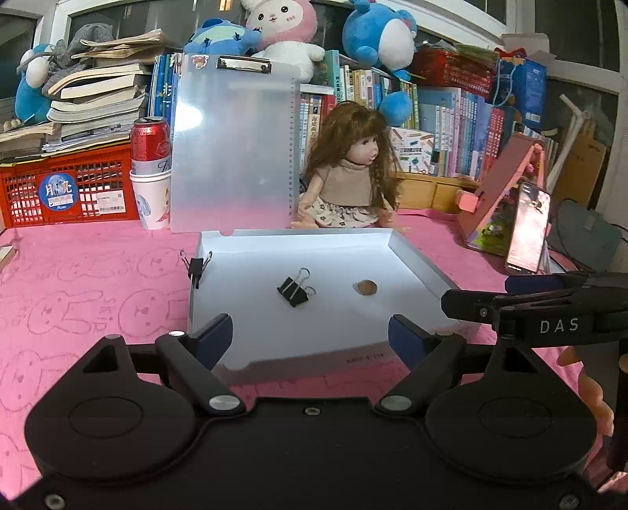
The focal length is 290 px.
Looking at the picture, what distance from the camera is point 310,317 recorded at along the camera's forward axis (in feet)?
0.998

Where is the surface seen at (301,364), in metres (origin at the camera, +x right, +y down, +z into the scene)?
(-0.009, 0.093, 0.220)

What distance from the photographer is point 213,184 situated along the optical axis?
454 mm

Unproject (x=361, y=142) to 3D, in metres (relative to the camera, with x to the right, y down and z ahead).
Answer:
(0.081, -0.173, 0.458)

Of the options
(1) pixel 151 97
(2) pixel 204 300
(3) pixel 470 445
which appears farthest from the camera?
(1) pixel 151 97

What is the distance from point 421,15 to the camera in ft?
1.899

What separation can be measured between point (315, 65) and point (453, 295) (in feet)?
1.824

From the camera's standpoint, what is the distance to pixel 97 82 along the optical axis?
332mm

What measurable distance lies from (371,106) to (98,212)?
60.0cm

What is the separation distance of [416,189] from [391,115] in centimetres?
17.6

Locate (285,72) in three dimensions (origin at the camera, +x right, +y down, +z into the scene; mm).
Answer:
(-50, -320, 467)

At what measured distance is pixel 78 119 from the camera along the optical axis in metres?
0.347

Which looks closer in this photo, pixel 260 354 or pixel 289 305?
pixel 260 354

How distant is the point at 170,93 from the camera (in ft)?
1.332

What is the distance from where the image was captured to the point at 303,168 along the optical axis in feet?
1.725

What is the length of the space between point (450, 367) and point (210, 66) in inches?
20.89

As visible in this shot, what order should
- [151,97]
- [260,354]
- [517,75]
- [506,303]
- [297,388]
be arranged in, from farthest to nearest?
[517,75], [151,97], [260,354], [297,388], [506,303]

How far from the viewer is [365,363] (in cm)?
24.5

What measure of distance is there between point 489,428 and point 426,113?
697 mm

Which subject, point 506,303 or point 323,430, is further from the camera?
point 506,303

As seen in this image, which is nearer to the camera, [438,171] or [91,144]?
[91,144]

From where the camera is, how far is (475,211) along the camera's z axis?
514 mm

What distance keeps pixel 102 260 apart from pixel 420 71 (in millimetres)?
797
